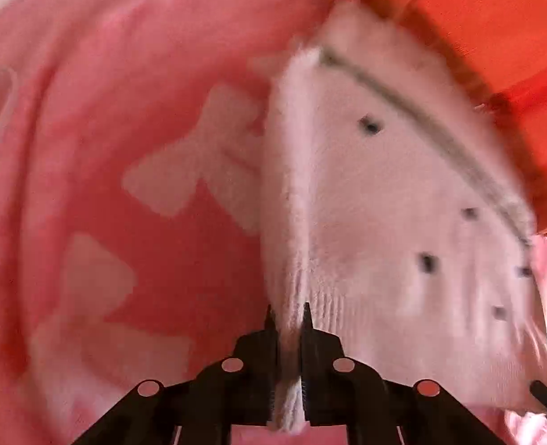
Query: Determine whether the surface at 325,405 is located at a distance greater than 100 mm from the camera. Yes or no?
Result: No.
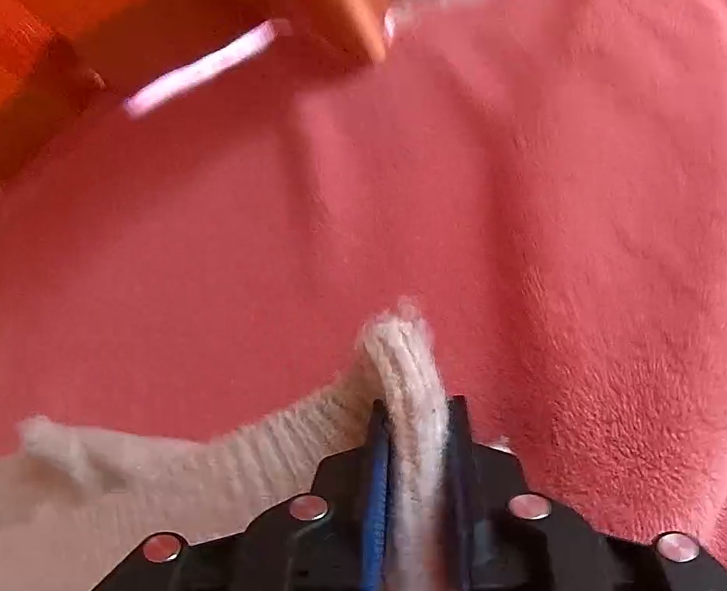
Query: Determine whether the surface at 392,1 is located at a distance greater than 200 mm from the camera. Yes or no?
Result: Yes.
